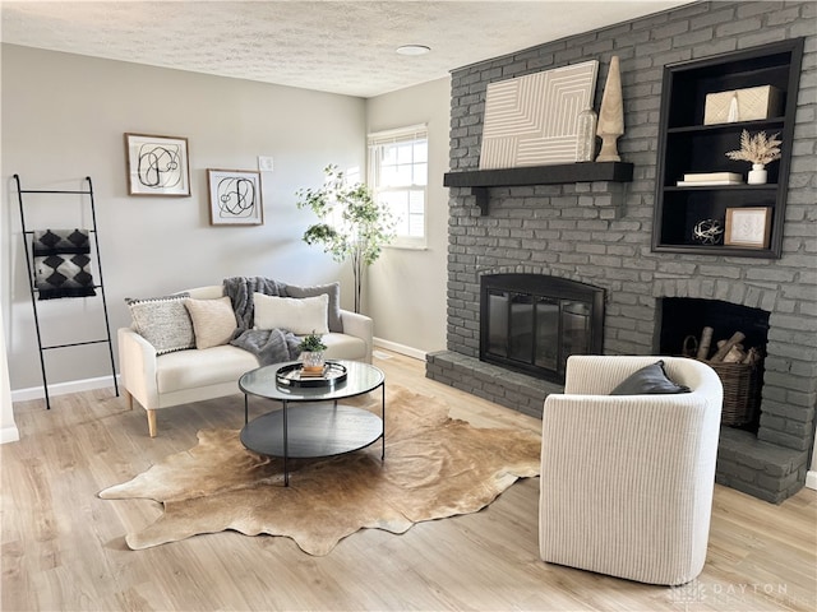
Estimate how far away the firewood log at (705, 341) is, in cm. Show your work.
Opposite edges: (708, 326), (701, 360)
Real size ≈ 20.5 cm
Size in the image = √((708 − 701)² + (360 − 326)²) = 35 px
Focal length ≈ 590 px
Distance from the camera = focal length × real size / size in the image = 590 × 20.5 / 35 = 345.6 cm
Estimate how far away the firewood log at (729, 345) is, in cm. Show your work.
Opposite edges: (710, 362), (742, 332)
Real size ≈ 24.7 cm
Size in the image = √((742 − 710)² + (362 − 332)²) = 44 px
Distance from the camera = focal length × real size / size in the image = 590 × 24.7 / 44 = 331.2 cm
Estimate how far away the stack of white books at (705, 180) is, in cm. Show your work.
Opposite edges: (677, 180), (742, 177)
Real size ≈ 35.0 cm
Size in the image = √((742 − 677)² + (180 − 177)²) = 65 px
Distance from the camera = focal length × real size / size in the image = 590 × 35.0 / 65 = 317.7 cm
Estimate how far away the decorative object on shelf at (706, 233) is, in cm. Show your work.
Opposite edges: (692, 231), (723, 231)
Real size ≈ 17.5 cm
Size in the image = 723 − 692 = 31 px
Distance from the camera = focal length × real size / size in the image = 590 × 17.5 / 31 = 333.1 cm
